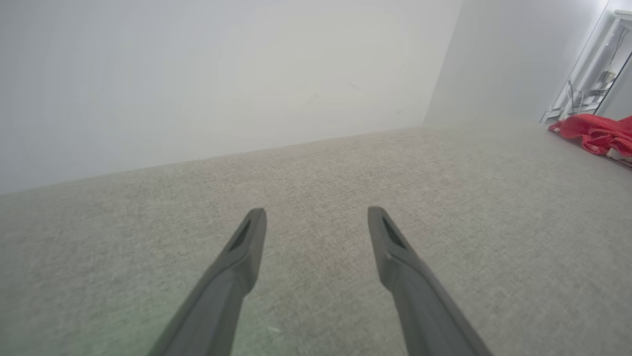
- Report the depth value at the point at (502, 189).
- Roughly 0.185 m
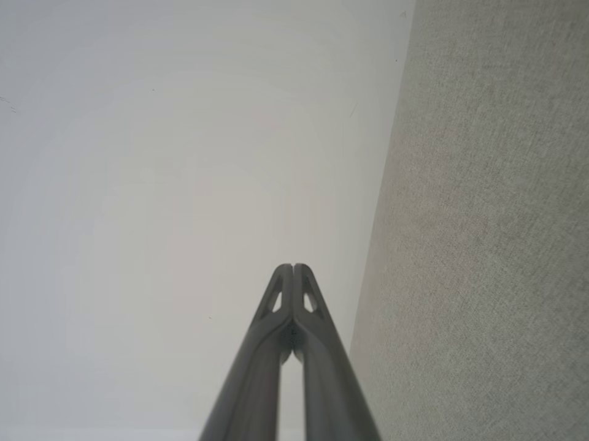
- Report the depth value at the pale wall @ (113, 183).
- Roughly 0.543 m
